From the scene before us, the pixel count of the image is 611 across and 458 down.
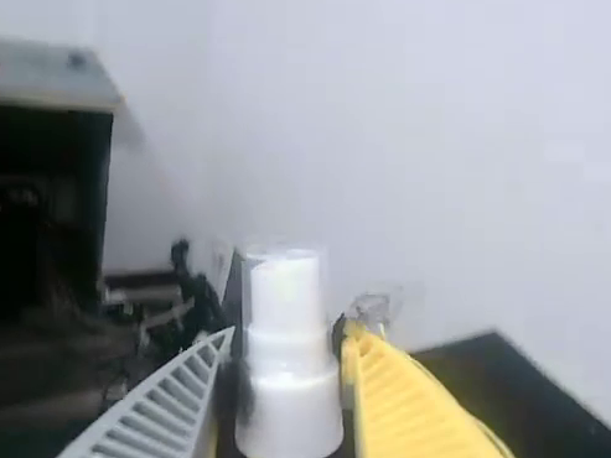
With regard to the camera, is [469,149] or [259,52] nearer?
[469,149]

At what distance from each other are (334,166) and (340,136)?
0.214ft

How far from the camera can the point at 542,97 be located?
806mm

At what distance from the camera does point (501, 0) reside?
0.865 m

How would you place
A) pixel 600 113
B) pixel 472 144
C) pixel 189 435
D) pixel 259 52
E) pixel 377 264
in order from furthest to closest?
pixel 259 52, pixel 377 264, pixel 472 144, pixel 600 113, pixel 189 435

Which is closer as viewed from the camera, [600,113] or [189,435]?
[189,435]

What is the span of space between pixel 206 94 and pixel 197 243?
0.493 m

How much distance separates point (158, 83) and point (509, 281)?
138.4 centimetres

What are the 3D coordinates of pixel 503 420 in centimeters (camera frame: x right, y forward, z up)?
(26.2, 74.3, -25.3)

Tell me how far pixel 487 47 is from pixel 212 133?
3.360ft

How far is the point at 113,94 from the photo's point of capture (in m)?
1.796

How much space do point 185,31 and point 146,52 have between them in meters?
0.140

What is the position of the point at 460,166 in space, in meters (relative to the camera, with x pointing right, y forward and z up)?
(0.257, 0.933, 0.104)

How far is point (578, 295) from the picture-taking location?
76.5 cm

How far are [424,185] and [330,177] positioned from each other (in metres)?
0.285

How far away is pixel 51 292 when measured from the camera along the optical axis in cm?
204.8

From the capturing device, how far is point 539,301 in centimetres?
81.3

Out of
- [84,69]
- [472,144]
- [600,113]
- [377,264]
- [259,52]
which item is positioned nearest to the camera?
[600,113]

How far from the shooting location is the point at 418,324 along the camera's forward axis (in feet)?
3.359

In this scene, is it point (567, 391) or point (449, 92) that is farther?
point (449, 92)

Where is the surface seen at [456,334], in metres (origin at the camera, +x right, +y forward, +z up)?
(0.255, 0.945, -0.178)

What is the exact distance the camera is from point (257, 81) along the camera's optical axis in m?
1.493

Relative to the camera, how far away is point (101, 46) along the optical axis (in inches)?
70.59
